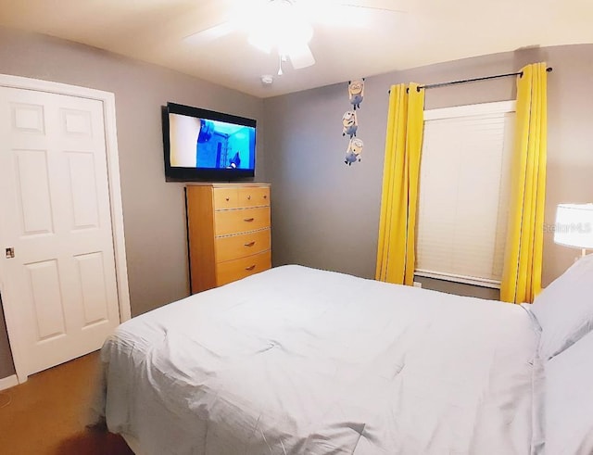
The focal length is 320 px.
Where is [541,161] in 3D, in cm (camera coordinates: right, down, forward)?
(185, -50, 244)

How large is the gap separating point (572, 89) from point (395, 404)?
2733mm

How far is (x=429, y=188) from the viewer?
3002 mm

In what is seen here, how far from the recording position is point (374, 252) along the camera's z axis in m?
3.34

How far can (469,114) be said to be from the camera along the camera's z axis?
9.04ft

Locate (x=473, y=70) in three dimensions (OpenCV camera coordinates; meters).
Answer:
(1.48, -1.31, 2.71)

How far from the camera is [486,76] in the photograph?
8.71 feet

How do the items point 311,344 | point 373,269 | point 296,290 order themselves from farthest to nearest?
point 373,269
point 296,290
point 311,344

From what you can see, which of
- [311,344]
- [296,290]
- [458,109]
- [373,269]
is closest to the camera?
[311,344]

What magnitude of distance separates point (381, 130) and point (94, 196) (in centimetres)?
261

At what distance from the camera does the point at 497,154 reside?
269cm

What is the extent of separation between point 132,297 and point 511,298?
321 cm

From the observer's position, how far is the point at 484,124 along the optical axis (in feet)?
8.91

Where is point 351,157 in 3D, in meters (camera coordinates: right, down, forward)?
(0.58, -0.74, 3.38)

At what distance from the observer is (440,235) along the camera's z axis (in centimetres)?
300

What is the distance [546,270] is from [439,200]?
980 millimetres

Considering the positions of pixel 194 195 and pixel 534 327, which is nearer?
pixel 534 327

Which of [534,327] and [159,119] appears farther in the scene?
[159,119]

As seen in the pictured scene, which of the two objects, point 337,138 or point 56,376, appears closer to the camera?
point 56,376

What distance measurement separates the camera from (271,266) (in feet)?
12.5

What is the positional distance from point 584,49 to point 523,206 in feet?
3.89

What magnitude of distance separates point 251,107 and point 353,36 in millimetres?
1857

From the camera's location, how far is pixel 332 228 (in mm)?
3607
